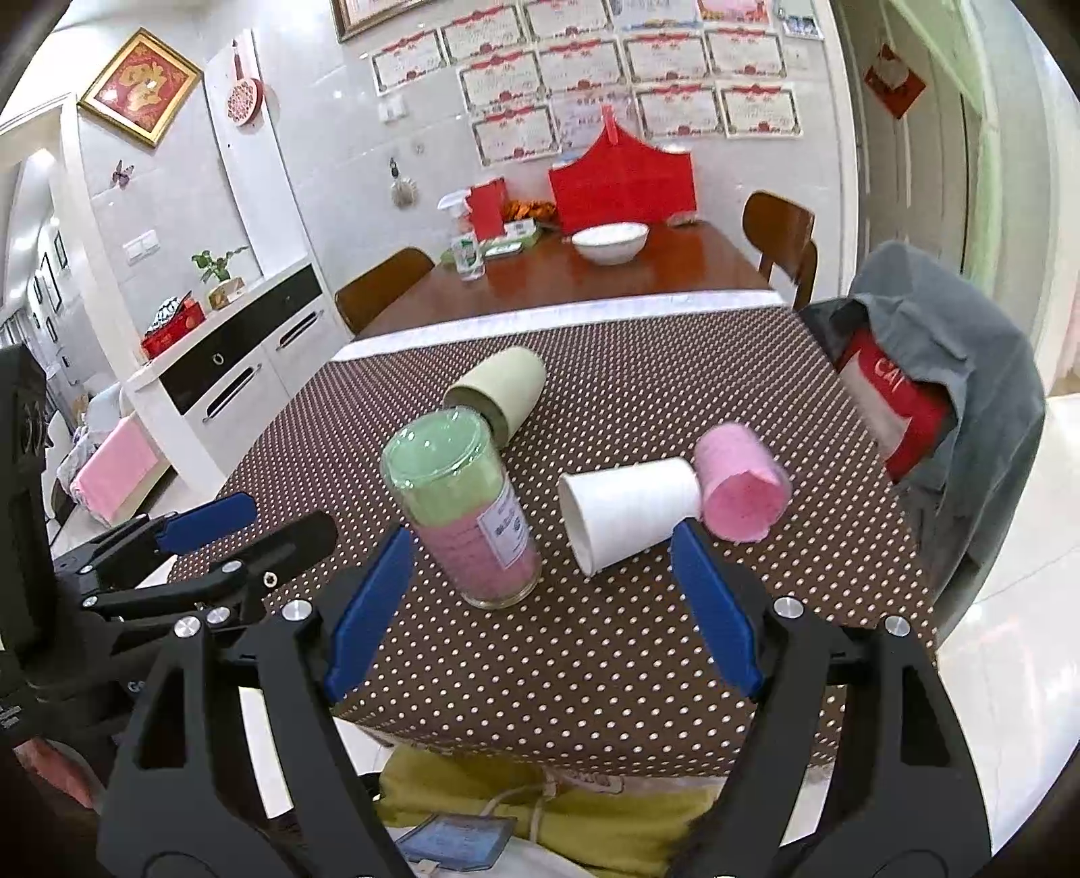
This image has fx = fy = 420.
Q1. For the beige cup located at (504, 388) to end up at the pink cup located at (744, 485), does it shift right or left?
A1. right

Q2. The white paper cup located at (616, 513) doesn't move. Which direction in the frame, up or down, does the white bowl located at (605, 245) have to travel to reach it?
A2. down

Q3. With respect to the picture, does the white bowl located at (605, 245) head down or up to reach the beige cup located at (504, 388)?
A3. down

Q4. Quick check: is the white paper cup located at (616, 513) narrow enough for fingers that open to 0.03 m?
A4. no

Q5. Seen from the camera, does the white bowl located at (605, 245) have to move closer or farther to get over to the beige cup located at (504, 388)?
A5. closer

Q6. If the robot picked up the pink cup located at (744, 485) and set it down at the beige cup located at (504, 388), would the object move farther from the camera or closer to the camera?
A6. farther

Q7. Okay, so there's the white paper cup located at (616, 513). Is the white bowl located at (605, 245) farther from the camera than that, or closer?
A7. farther

